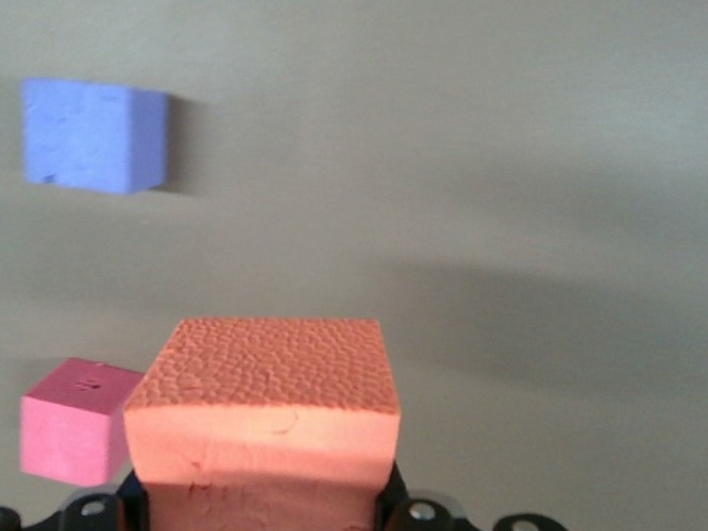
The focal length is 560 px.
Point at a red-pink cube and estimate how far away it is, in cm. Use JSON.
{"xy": [73, 418], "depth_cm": 36.2}
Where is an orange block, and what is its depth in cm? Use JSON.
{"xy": [267, 421], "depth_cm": 11.8}
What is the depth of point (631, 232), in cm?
34.5
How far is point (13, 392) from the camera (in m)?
0.429
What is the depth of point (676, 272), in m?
0.348
